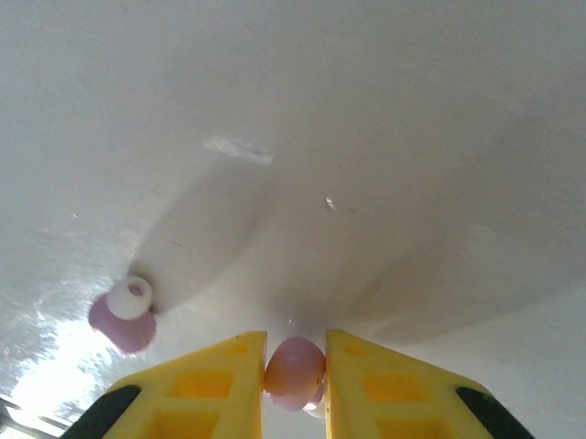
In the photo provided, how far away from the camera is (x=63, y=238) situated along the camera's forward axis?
10.8cm

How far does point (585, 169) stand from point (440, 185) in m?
0.022

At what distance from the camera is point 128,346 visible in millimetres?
109

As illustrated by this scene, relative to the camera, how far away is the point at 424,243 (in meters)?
0.075

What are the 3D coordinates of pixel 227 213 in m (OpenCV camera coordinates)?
(-0.015, -0.001, 0.085)

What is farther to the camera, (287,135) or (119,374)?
(119,374)

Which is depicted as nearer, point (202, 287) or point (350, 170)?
point (350, 170)

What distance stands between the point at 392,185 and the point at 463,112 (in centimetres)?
1.8

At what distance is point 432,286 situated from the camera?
0.080 metres

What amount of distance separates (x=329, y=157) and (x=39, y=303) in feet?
0.426

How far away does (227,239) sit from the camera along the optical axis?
0.293 ft

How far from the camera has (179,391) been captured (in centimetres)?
6.8

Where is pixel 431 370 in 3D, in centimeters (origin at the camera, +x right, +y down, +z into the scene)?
(2.7, 3.0, 6.9)

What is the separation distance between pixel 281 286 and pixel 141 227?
4.1cm

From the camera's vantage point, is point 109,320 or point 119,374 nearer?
point 109,320

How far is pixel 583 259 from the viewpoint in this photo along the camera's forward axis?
0.067 m

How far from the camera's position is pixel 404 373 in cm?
6.9

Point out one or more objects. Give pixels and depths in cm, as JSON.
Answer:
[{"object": "tiny glossy pink earbud", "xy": [295, 365], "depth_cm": 8.2}]
